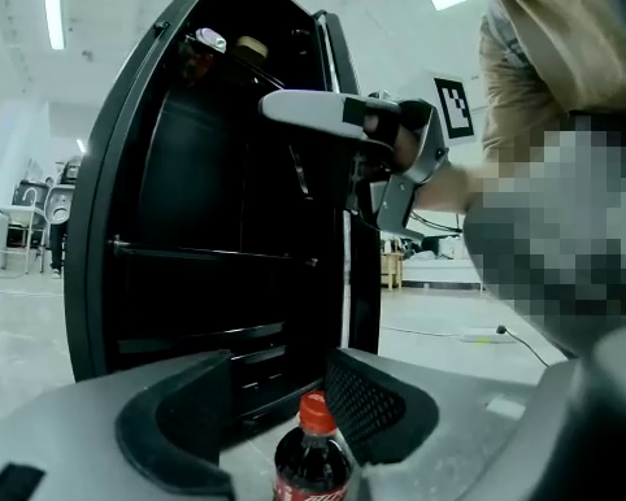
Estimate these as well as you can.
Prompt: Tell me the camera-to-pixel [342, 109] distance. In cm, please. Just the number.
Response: 12.3

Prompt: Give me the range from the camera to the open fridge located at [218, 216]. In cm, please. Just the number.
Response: 48.0

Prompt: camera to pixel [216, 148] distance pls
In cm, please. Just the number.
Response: 47.1

